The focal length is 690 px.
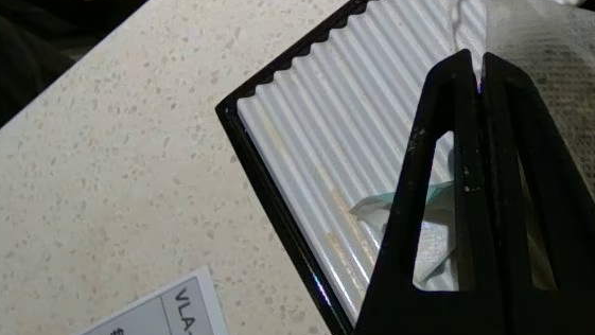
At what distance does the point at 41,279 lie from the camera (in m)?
0.368

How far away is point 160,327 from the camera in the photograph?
0.331m

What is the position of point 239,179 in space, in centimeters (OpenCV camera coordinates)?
(-2.5, 0.5, 33.2)

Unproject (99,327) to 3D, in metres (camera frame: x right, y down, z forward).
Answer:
(-0.089, 0.073, 0.345)

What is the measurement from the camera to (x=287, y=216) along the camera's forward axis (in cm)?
14.4

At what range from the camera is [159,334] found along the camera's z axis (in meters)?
0.330

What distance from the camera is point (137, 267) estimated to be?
345mm

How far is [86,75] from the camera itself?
1.281 ft

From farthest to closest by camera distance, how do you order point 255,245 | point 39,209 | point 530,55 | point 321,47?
point 39,209, point 255,245, point 321,47, point 530,55

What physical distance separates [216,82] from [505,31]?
0.239 m

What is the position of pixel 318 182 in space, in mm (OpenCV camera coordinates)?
(5, 3, 139)

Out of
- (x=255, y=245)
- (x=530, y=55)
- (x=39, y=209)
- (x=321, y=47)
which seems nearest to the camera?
(x=530, y=55)

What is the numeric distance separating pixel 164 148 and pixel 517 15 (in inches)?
9.99

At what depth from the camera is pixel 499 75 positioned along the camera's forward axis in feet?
0.366

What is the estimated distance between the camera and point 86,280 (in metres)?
0.355

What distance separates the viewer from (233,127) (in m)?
0.153

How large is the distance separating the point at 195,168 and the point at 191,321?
7.1 centimetres

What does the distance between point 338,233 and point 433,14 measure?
0.048 m

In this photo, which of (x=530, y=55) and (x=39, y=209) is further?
(x=39, y=209)

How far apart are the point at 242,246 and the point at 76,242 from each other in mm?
92

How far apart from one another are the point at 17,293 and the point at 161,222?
0.278 ft
